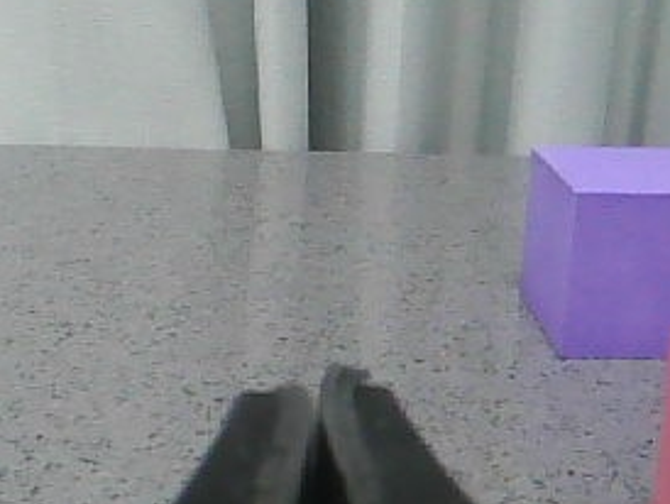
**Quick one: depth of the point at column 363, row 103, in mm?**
Approximately 681 millimetres.

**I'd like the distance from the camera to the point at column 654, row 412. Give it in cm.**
Approximately 38.0 centimetres.

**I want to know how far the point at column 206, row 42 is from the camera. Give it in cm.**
Approximately 64.9 centimetres.

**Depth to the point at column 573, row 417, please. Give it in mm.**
Approximately 374 millimetres.

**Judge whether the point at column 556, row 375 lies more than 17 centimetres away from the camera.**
Yes.

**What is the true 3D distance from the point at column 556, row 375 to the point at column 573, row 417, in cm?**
Approximately 3.0 centimetres.

